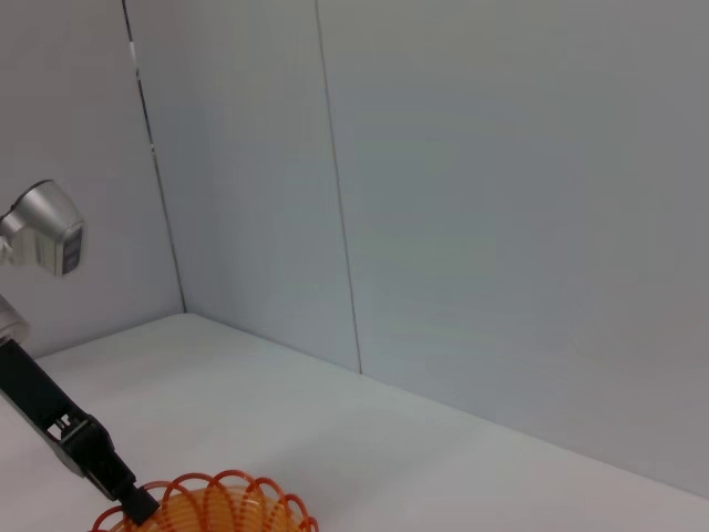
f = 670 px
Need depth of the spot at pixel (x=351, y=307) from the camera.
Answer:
26 in
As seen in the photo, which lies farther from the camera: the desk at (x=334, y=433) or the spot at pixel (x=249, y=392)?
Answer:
the spot at pixel (x=249, y=392)
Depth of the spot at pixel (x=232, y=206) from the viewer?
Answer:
32 in
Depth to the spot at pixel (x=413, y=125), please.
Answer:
22 in
